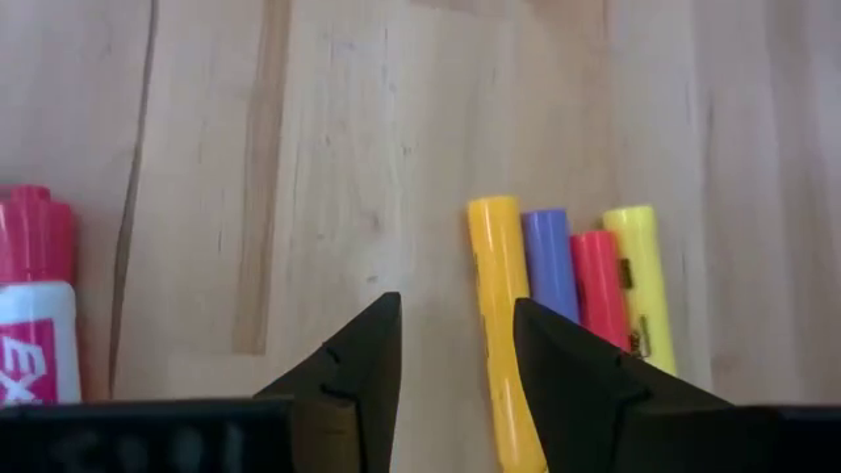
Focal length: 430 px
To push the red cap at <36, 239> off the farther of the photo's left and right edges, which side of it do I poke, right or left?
left
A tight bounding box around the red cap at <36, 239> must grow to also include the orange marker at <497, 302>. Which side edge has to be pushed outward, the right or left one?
right
